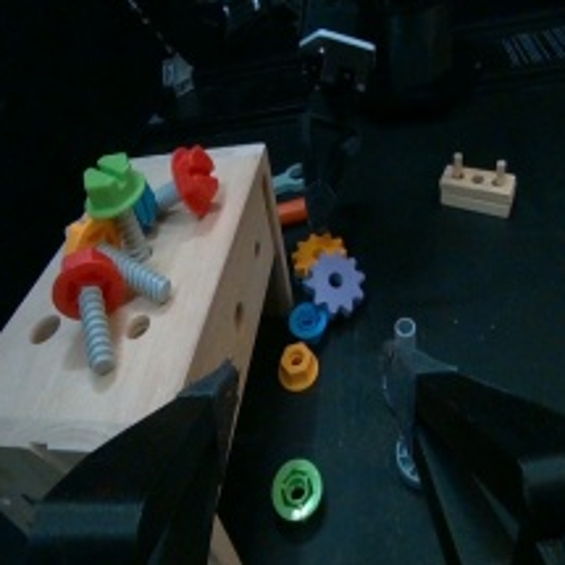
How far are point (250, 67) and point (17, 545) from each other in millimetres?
701

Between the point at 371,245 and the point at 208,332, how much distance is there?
0.829 ft

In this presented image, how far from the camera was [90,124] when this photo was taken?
2.044 feet

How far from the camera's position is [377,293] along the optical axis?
0.386 meters

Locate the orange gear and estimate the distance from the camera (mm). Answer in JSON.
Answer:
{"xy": [308, 248], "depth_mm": 417}

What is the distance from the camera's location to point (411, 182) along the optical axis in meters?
0.481

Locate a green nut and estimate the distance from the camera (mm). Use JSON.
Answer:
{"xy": [295, 495], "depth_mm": 274}

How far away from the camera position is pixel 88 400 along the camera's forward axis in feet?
0.634

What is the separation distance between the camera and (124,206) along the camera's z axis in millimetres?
226

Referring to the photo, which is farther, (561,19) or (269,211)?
(561,19)

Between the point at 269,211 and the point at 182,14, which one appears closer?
the point at 269,211

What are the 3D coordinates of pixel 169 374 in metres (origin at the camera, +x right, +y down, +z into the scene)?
(-0.052, 0.032, 0.193)

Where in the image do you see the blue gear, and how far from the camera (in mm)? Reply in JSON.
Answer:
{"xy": [308, 316], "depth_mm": 373}

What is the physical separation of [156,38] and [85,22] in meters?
0.175

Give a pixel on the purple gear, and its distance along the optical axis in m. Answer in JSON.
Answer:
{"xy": [332, 285], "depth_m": 0.395}

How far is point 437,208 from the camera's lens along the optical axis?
44.3cm

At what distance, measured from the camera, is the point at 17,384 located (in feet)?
0.684

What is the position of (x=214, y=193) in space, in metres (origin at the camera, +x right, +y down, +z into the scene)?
(-0.043, -0.043, 0.267)

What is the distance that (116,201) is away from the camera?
0.226m

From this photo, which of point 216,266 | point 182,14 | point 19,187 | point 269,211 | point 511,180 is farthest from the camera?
point 182,14

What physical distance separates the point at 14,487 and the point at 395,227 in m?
0.364
